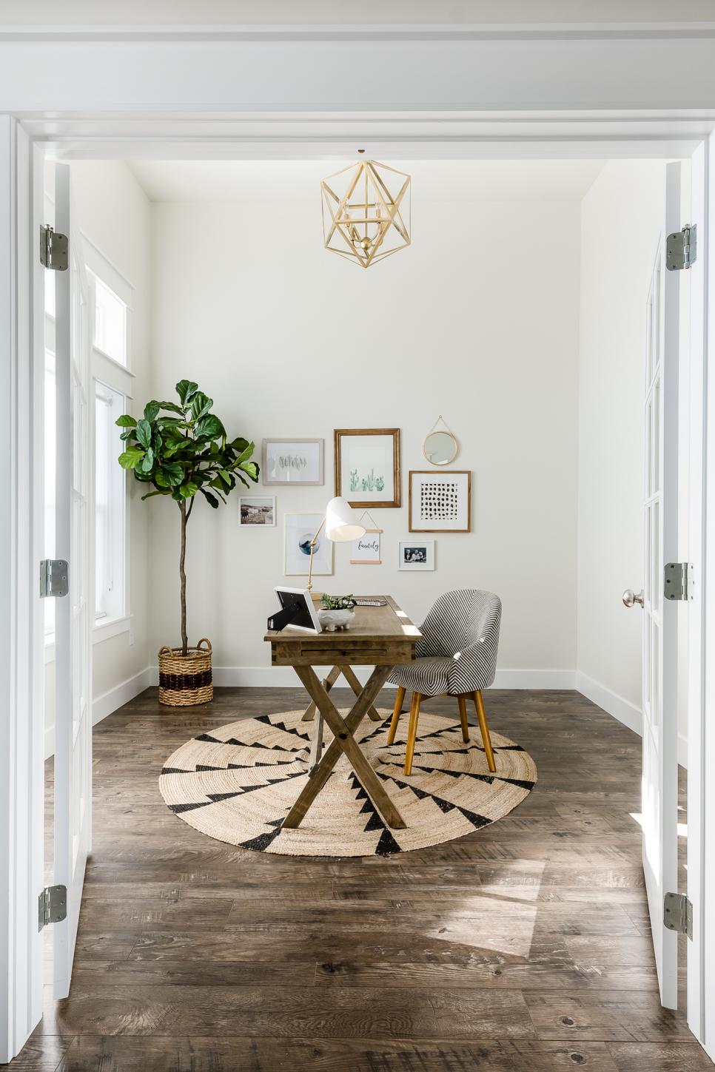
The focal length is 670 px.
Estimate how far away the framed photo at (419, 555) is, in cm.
500.8
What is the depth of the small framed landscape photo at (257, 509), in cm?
503.1
